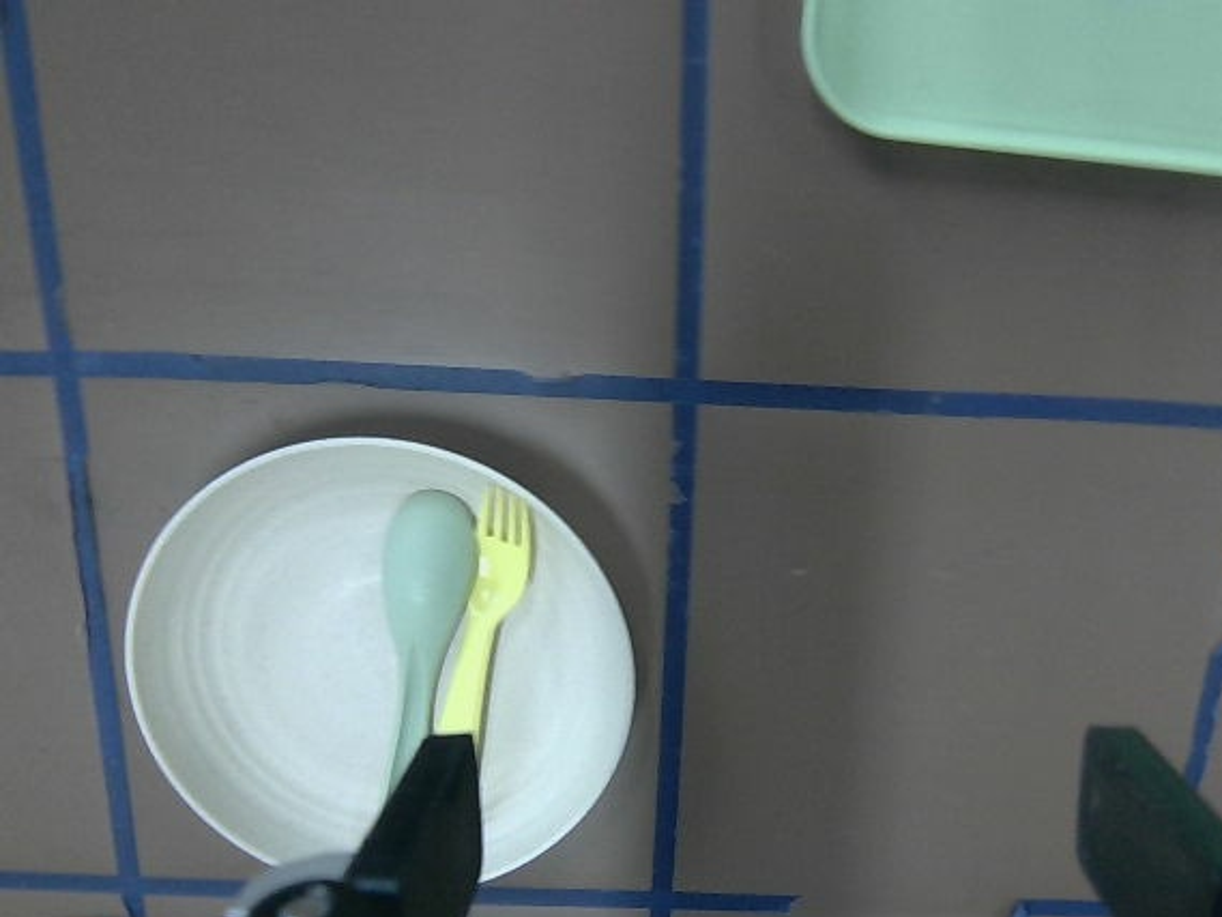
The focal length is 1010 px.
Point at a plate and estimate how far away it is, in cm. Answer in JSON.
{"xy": [260, 660], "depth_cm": 42.3}
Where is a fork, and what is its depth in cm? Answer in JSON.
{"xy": [503, 525], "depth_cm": 39.9}
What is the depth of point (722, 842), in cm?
45.7
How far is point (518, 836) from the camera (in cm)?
43.2
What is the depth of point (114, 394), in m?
0.388
